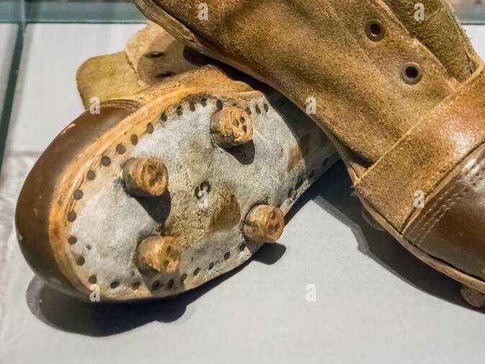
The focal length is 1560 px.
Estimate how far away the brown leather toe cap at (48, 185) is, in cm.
70.1
